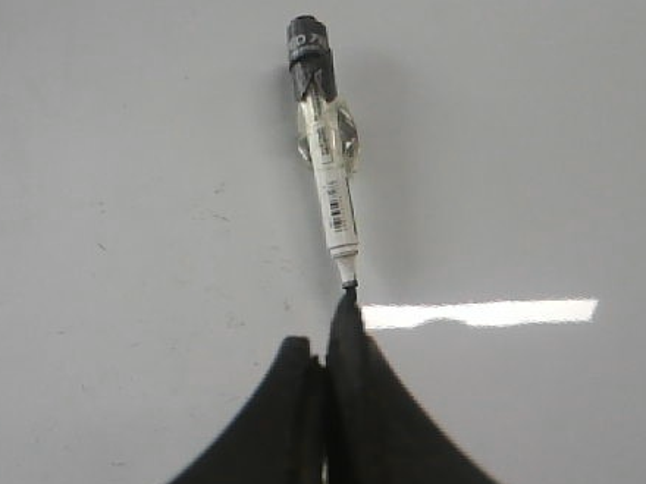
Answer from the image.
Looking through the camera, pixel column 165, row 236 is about 34.8 centimetres away.
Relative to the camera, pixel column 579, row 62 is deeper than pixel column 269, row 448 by 27.8 centimetres.
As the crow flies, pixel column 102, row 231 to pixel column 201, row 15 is 12.0 centimetres.
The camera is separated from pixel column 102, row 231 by 34.8 centimetres.
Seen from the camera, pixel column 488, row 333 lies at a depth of 34.2 centimetres.
